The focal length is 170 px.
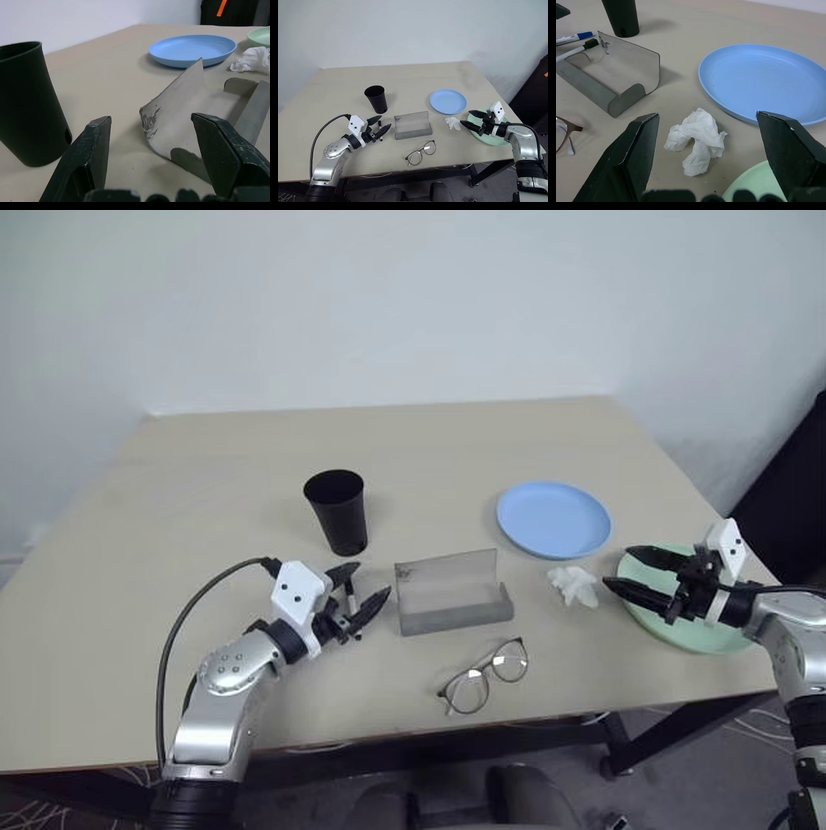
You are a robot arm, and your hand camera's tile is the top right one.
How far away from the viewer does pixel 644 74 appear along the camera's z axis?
261mm

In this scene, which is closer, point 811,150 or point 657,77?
point 811,150

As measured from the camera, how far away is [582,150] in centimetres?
17.7

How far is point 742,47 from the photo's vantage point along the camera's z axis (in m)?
0.30

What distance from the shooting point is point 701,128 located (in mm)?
157

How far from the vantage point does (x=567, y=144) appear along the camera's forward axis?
0.18 meters

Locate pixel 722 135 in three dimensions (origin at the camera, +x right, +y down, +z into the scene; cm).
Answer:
(3.6, 3.6, 17.3)

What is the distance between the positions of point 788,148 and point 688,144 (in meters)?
0.12

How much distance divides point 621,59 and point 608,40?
3.5 cm

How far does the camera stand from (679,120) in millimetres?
206

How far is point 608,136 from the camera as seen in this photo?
0.19 meters

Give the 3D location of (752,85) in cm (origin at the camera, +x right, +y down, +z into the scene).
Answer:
(9.7, -2.3, 25.1)

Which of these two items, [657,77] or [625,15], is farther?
[625,15]

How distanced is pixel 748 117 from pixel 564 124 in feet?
0.72

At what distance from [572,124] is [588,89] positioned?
0.158 ft

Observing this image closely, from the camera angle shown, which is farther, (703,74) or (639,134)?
(703,74)

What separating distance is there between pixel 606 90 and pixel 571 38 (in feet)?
0.78

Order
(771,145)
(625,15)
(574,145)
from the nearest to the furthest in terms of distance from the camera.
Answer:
(771,145), (574,145), (625,15)

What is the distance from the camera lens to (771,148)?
0.09 meters

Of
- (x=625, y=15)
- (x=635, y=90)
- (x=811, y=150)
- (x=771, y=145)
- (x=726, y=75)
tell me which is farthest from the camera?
(x=625, y=15)

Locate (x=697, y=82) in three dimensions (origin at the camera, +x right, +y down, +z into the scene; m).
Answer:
(0.013, -0.028, 0.258)

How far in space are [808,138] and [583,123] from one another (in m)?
0.23

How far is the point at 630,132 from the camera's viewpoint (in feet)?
0.24
